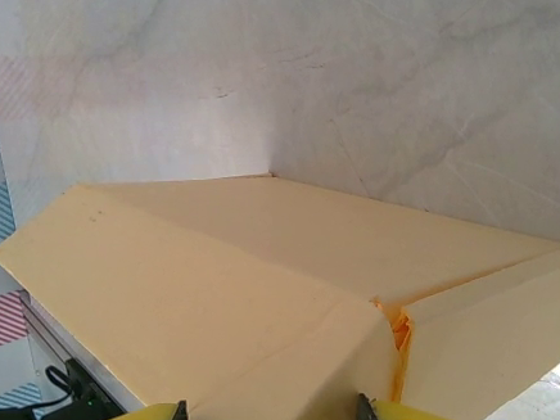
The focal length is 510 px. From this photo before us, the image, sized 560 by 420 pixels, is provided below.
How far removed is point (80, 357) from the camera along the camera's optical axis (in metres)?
0.61

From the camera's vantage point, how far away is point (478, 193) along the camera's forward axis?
0.18 m

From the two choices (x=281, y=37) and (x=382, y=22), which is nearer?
(x=382, y=22)

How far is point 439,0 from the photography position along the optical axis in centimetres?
17.8

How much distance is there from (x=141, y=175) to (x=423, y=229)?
254mm

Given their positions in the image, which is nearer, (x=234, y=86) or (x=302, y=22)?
(x=302, y=22)

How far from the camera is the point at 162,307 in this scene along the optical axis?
4.98 inches

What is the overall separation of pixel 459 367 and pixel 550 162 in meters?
0.08

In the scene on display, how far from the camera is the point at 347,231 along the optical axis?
0.532ft

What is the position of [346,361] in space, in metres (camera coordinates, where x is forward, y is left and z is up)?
(0.094, -0.012, -0.029)

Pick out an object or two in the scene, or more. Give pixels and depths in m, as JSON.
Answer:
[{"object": "paper box", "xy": [245, 294], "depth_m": 0.119}]

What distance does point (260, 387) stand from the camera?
95mm

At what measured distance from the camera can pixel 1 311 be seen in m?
0.77

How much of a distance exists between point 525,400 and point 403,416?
0.13 meters

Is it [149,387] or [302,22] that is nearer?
[149,387]

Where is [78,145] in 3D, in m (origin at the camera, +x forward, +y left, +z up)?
(0.455, 0.182, 0.058)

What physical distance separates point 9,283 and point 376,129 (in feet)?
2.43

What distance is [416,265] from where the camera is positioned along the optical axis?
13.2 cm
